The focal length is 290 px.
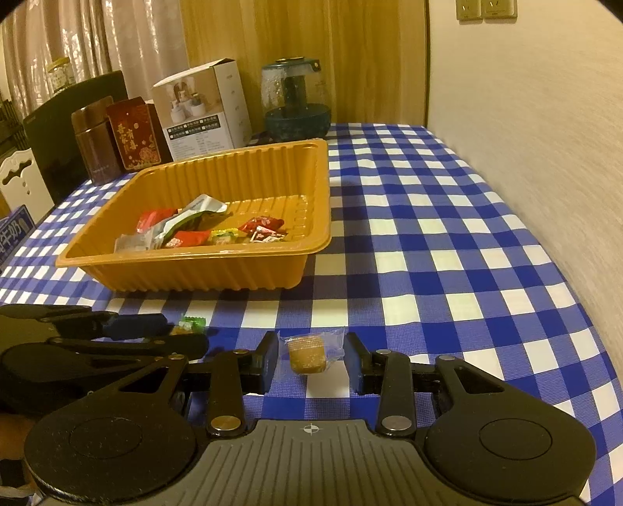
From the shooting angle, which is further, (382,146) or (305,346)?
(382,146)

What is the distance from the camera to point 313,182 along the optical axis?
31.9 centimetres

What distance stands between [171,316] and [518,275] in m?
0.319

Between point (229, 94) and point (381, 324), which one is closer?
point (381, 324)

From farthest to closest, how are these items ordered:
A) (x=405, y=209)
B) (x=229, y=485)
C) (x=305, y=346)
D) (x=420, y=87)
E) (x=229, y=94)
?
(x=420, y=87) → (x=229, y=94) → (x=405, y=209) → (x=305, y=346) → (x=229, y=485)

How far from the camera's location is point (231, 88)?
454mm

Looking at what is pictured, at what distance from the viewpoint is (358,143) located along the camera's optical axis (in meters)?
0.494

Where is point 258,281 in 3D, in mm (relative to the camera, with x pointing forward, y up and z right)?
(233, -10, -42)

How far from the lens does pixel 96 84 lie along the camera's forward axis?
0.604 meters

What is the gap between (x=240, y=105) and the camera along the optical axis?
504mm

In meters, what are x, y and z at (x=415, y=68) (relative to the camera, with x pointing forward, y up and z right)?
(0.480, 0.424, 0.219)

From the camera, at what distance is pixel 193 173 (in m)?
0.351

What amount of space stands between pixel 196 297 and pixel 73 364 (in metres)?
0.159

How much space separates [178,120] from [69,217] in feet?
0.979

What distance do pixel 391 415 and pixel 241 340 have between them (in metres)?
0.167

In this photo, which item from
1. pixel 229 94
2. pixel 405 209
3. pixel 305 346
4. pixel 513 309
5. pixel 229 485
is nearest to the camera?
pixel 229 485

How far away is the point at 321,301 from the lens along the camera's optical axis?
231 millimetres

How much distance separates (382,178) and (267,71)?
0.911 feet

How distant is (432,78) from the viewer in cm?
48.2

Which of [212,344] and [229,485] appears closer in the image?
[229,485]

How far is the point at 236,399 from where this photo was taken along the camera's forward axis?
6.6 cm

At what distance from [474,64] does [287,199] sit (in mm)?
363

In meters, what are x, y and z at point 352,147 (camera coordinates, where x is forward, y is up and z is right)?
(0.476, 0.212, 0.072)
